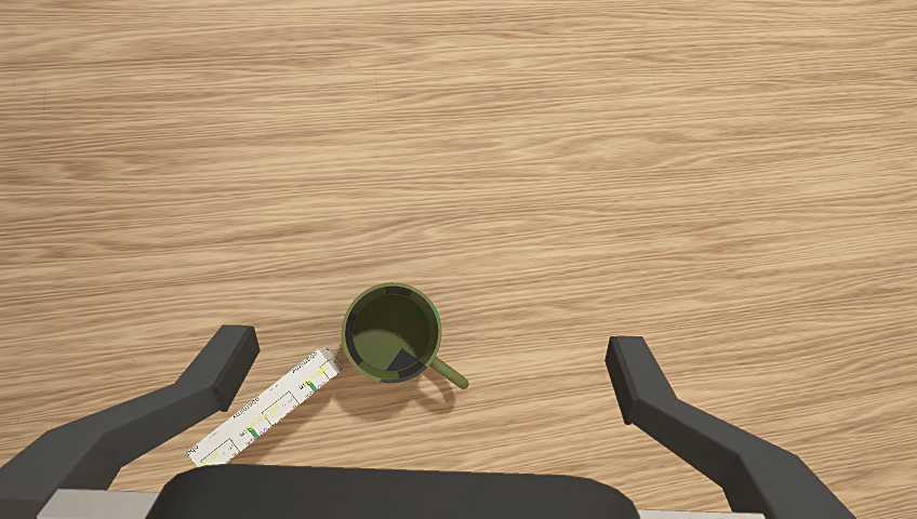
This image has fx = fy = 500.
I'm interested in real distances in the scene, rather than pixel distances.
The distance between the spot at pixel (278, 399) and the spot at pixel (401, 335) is 12cm.
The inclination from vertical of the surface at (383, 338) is 90°.
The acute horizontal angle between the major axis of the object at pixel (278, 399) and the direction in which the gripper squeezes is 41°.
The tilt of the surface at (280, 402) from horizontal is 0°.
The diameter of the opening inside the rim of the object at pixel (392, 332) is 8cm.
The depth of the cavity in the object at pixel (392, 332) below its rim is 7cm.
